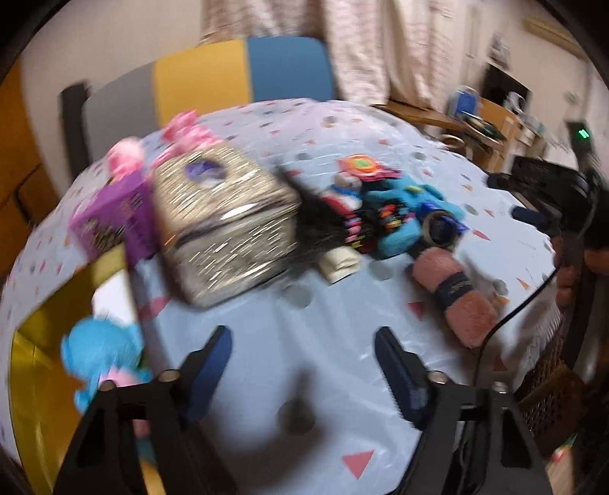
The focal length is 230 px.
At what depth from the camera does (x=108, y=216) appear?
0.198 m

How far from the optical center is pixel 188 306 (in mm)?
224

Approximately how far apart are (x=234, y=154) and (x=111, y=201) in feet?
0.510

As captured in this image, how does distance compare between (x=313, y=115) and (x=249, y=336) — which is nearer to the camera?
(x=249, y=336)

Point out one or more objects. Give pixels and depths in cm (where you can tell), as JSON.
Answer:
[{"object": "rolled pink towel", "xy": [453, 293], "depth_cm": 20.1}, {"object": "blue plush", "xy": [399, 240], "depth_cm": 25.0}, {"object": "yellow container", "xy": [34, 381]}, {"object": "glittery silver box", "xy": [225, 221], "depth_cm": 16.8}, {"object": "black tape roll", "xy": [438, 229], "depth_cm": 25.3}]

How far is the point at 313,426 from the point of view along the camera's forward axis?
0.154m

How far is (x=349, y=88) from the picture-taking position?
0.826 m

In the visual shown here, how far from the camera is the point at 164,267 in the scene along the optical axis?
0.258 metres

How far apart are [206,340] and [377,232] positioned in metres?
0.210

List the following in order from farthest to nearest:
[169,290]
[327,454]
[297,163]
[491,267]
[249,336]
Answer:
[297,163] → [491,267] → [169,290] → [249,336] → [327,454]

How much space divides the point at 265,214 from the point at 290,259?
0.233 ft

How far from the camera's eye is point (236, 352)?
19.6 cm

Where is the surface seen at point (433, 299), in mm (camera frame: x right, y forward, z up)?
(149, 234, -38)

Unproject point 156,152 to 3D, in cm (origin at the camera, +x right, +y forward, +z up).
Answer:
(-39.8, 49.1, 30.8)

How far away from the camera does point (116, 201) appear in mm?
196

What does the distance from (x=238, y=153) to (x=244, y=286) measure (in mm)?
150

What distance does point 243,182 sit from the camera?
191 millimetres

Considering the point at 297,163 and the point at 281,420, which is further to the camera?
the point at 297,163
